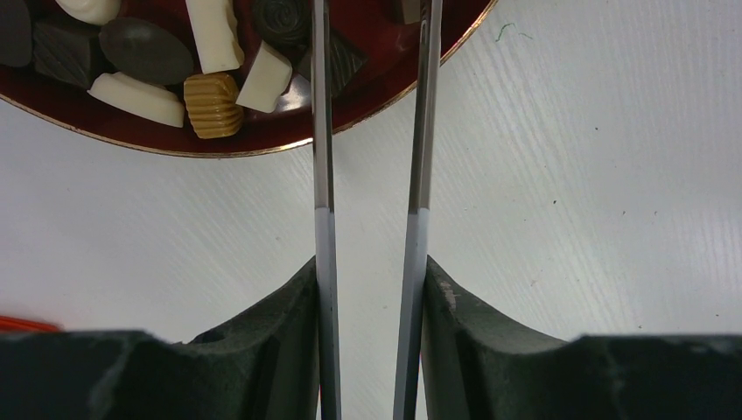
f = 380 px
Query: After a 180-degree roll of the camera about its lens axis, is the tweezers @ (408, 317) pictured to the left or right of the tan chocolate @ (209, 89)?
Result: left
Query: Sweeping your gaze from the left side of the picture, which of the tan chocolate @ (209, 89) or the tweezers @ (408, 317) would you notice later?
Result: the tweezers
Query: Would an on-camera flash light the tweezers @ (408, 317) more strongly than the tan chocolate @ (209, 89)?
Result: yes
